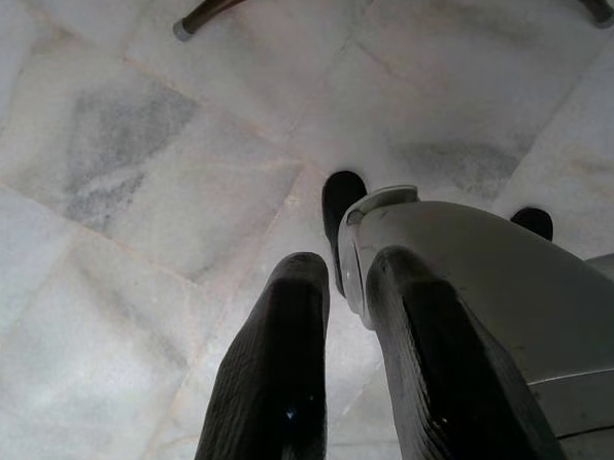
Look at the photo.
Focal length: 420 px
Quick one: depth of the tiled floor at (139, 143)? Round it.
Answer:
25 inches
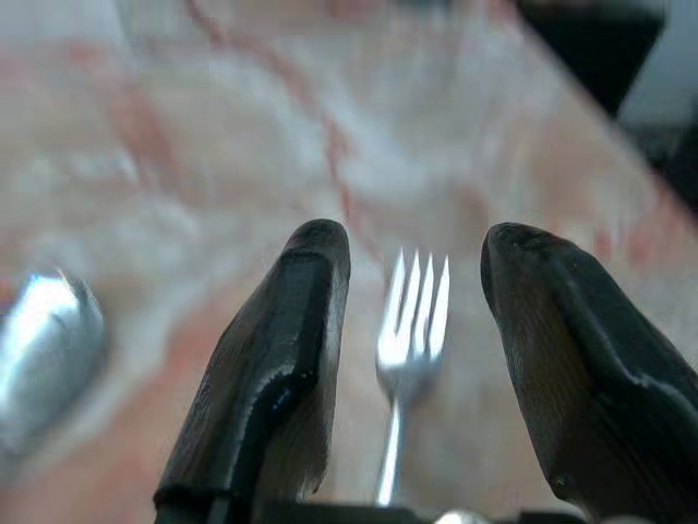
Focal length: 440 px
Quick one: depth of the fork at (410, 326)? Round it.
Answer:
6 inches
